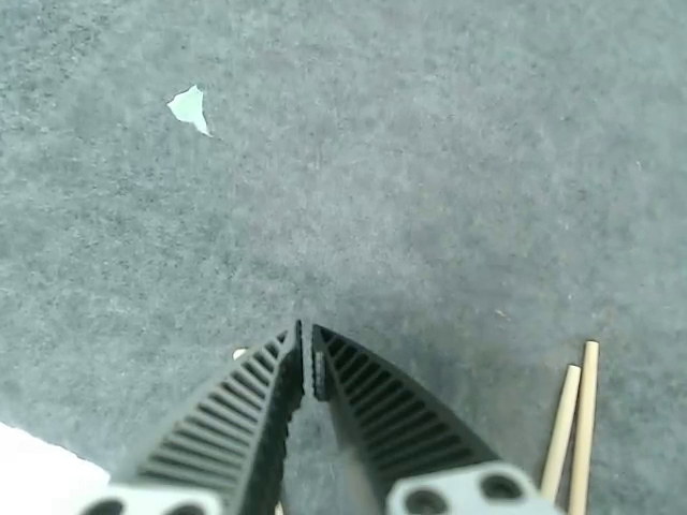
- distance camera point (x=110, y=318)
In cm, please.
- 17.2 cm
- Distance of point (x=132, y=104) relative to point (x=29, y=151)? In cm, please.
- 4.1 cm
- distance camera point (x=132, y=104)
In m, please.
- 0.193 m
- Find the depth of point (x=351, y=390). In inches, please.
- 4.1 in
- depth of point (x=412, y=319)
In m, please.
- 0.193 m
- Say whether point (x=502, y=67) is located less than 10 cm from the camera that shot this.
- no
